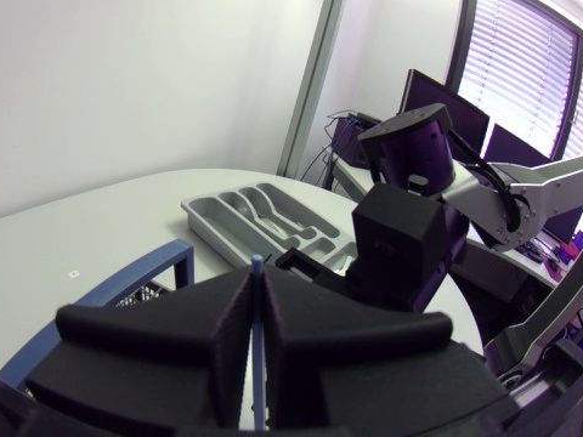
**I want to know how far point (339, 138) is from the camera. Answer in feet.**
Maybe 4.5 feet.

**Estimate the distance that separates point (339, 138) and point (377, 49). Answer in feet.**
It's about 3.2 feet.

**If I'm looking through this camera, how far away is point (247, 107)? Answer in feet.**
Looks like 3.2 feet.

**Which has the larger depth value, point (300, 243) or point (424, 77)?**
I think point (424, 77).

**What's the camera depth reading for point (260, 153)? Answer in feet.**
Roughly 3.9 feet.

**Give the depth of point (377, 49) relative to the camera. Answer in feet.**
The depth is 5.6 feet.

